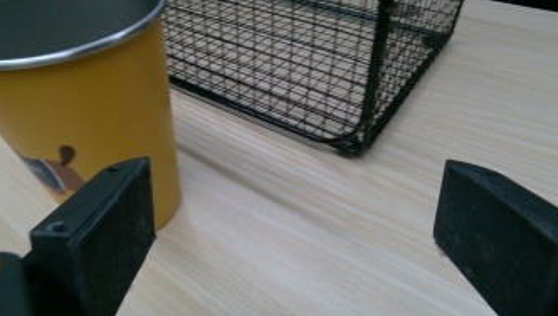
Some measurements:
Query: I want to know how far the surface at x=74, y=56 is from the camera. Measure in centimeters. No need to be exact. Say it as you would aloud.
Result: Eleven centimetres.
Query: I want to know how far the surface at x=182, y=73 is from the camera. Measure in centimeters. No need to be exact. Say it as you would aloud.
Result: Thirty centimetres.
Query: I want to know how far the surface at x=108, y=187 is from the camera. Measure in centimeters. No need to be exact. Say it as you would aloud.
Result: Seven centimetres.
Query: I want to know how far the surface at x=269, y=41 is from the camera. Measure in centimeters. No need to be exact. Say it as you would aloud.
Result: Thirty-four centimetres.
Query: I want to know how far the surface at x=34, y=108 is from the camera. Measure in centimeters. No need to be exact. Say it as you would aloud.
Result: Twelve centimetres.
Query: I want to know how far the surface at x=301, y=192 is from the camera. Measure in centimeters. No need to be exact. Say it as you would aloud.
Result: Twenty-two centimetres.
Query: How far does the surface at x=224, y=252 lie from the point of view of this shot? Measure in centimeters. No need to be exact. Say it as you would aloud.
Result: Eighteen centimetres.
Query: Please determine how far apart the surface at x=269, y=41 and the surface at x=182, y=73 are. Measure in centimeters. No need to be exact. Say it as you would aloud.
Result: Nine centimetres.
